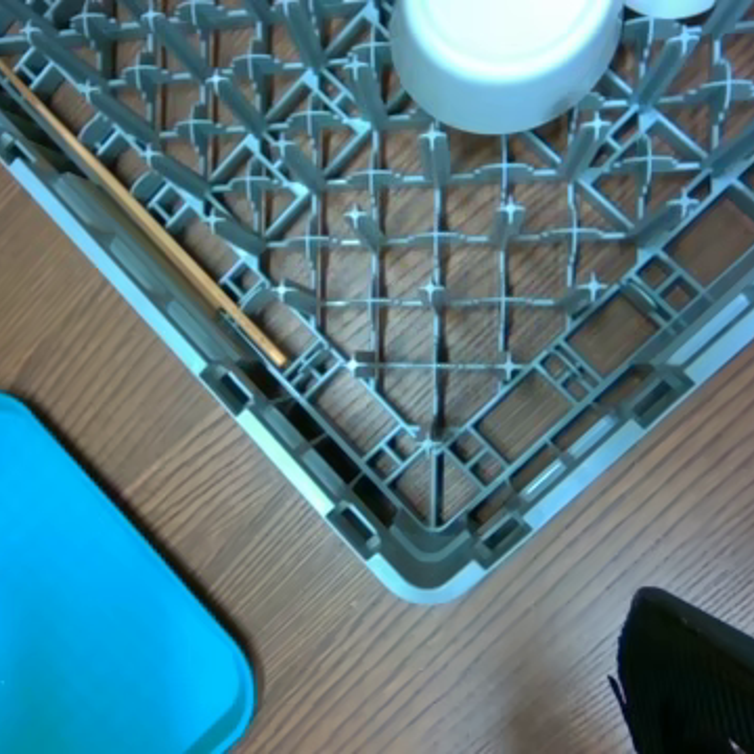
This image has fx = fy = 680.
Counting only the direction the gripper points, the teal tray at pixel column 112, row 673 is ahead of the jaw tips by 271 mm.
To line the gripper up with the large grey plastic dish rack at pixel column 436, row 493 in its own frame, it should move 82 mm right and 159 mm down.
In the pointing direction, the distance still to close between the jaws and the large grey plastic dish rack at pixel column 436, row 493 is 264 mm.
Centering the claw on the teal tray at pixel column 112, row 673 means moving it 129 mm left and 316 mm down.
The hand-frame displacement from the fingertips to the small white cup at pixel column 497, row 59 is 93 mm right, 74 mm up and 276 mm forward.
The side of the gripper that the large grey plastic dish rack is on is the right.
